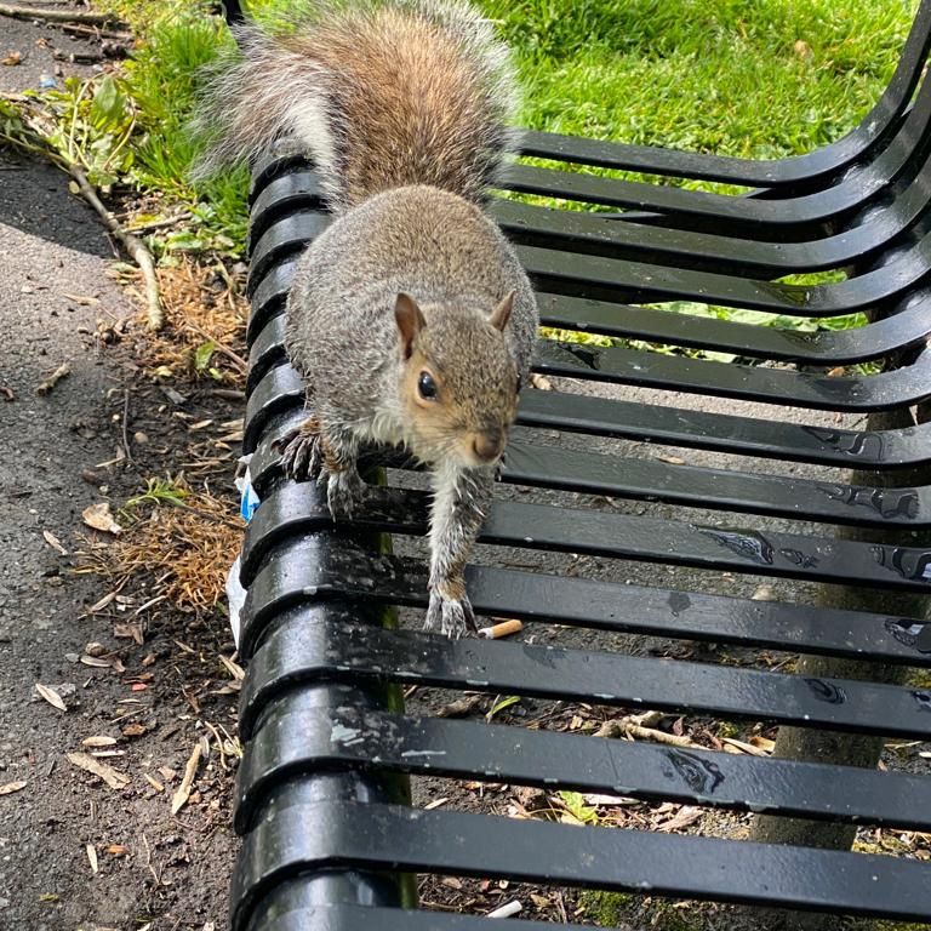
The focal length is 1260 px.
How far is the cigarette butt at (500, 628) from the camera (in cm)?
66.8
